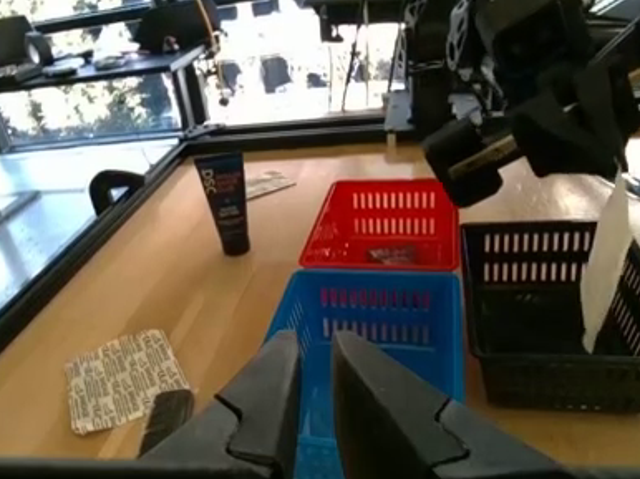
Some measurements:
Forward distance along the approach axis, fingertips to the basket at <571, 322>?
Something like 24.5 cm.
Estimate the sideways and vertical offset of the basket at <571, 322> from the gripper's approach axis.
The gripper should go 20.8 cm right and 11.5 cm down.
